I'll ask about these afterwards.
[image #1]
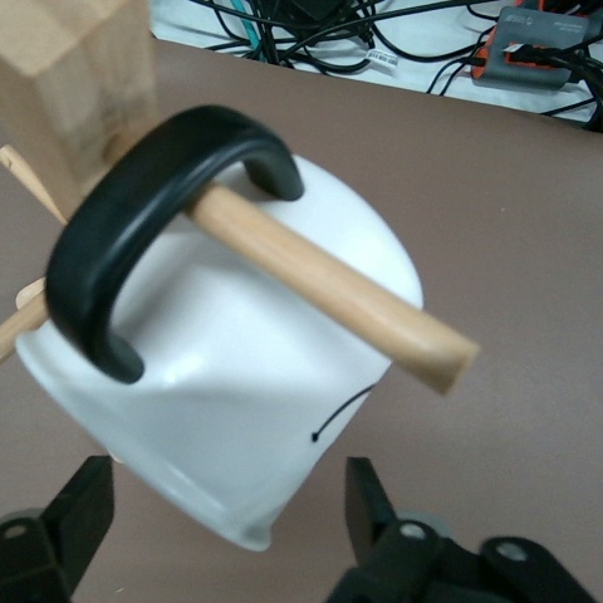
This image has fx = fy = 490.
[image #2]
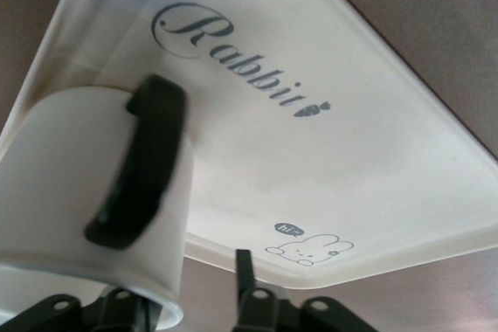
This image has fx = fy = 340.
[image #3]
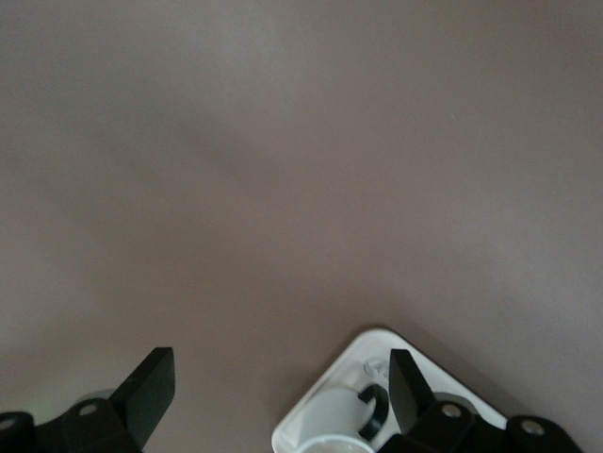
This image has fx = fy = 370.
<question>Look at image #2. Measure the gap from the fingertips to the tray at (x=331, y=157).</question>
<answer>3.8 inches</answer>
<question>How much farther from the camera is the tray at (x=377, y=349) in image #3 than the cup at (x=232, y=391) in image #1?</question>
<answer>11.8 inches</answer>
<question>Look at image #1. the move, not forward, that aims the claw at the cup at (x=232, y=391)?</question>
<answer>right 0.2 inches, up 1.9 inches</answer>
